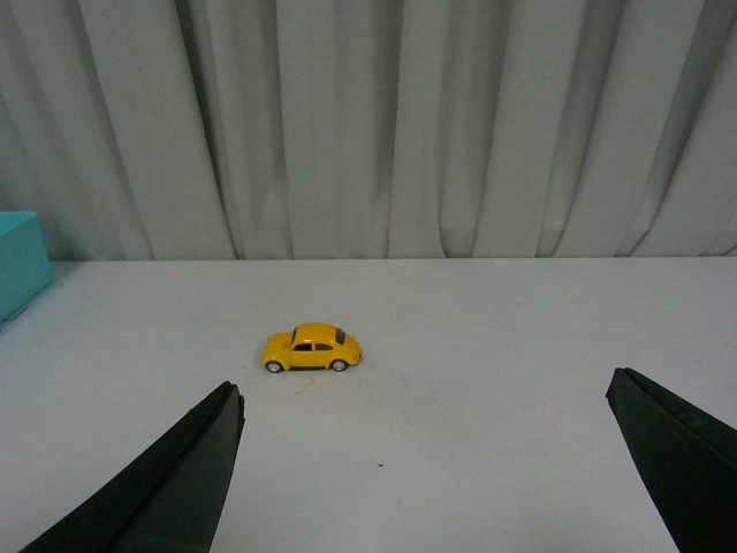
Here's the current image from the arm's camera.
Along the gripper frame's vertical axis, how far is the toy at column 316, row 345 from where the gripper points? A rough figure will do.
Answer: It's 21 cm down.
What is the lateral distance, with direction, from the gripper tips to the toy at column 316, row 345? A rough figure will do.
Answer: About 6 cm left.
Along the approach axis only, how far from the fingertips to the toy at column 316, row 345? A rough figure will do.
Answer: About 28 cm.
